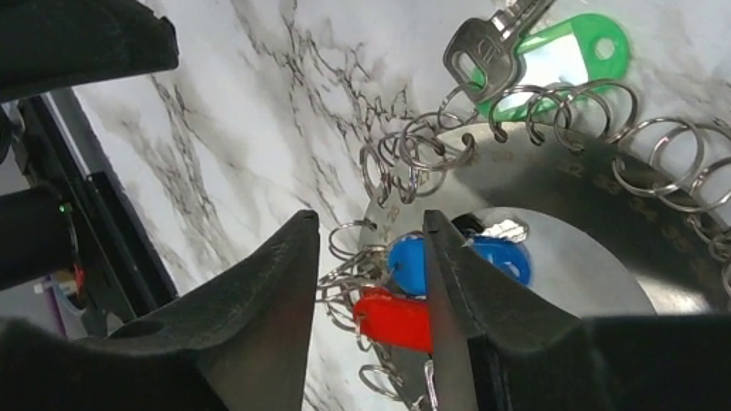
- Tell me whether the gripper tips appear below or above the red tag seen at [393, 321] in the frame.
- In the frame, the gripper tips are above the red tag seen at [393, 321].
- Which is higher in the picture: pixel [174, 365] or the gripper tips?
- In the picture, the gripper tips appear higher than pixel [174, 365].
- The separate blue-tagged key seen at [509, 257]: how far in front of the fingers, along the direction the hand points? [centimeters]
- 0.7 cm ahead.
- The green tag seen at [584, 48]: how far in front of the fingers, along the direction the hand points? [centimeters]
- 3.8 cm ahead.
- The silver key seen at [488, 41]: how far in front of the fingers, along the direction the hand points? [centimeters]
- 5.4 cm ahead.
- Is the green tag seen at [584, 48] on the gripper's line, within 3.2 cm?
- No
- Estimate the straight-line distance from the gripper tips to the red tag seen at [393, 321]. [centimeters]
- The gap is 6.6 cm.
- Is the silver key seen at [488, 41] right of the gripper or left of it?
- Easy: right.
